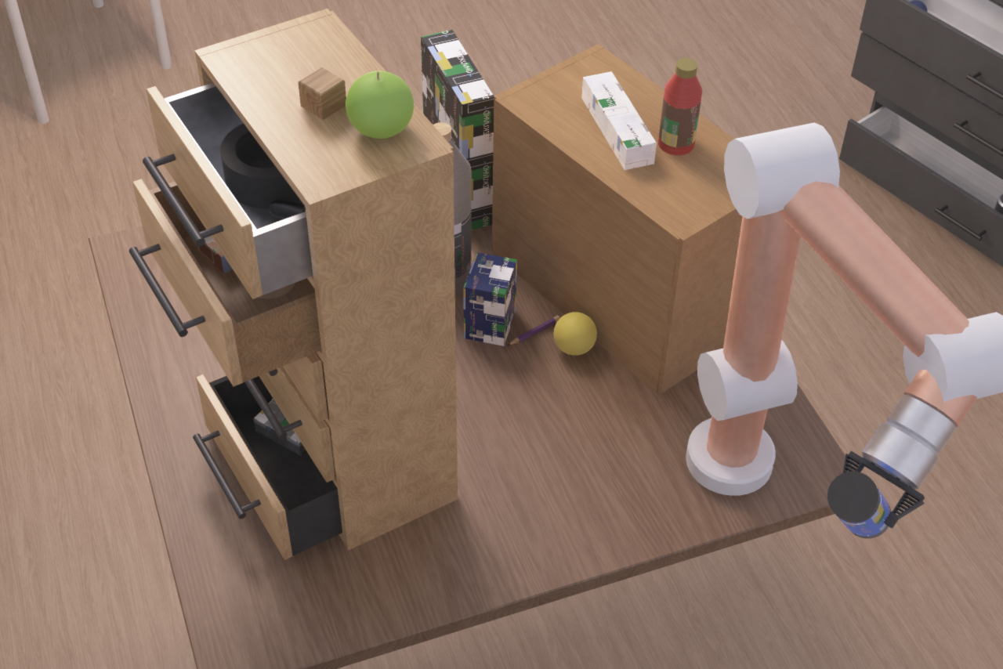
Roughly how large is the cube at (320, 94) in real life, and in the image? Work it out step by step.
Real size ≈ 5.6 cm
Edge pixels: (302, 106), (343, 80)
Size in the image = √((343 - 302)² + (106 - 80)²) = 49 px
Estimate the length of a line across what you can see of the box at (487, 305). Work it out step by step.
Real size ≈ 13.6 cm
Edge pixels: (481, 341), (497, 256)
Size in the image = √((497 - 481)² + (341 - 256)²) = 86 px
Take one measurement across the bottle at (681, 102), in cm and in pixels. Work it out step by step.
Real size ≈ 14.5 cm
Edge pixels: (675, 154), (687, 57)
Size in the image = √((687 - 675)² + (154 - 57)²) = 98 px
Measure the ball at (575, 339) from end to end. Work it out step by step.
Real size ≈ 6.6 cm
Edge pixels: (575, 312), (575, 355)
Size in the image = 355 - 312 = 43 px
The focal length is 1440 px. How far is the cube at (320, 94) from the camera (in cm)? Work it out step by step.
Distance from the camera = focal length × real size / size in the image = 1440 × 5.6 / 49 = 164.6 cm
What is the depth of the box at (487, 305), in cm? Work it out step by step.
Distance from the camera = focal length × real size / size in the image = 1440 × 13.6 / 86 = 227.7 cm
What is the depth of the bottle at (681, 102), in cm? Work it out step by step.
Distance from the camera = focal length × real size / size in the image = 1440 × 14.5 / 98 = 213.1 cm
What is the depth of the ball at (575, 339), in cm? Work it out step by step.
Distance from the camera = focal length × real size / size in the image = 1440 × 6.6 / 43 = 221.0 cm
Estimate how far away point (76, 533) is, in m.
2.95
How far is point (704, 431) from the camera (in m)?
2.09
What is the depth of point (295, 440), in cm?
205.5
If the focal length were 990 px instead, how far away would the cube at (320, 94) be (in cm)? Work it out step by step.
Distance from the camera = focal length × real size / size in the image = 990 × 5.6 / 49 = 113.1 cm
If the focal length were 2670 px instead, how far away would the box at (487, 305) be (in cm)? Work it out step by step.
Distance from the camera = focal length × real size / size in the image = 2670 × 13.6 / 86 = 422.2 cm
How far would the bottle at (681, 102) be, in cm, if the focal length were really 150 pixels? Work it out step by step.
Distance from the camera = focal length × real size / size in the image = 150 × 14.5 / 98 = 22.2 cm
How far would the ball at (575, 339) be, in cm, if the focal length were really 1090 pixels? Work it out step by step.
Distance from the camera = focal length × real size / size in the image = 1090 × 6.6 / 43 = 167.3 cm
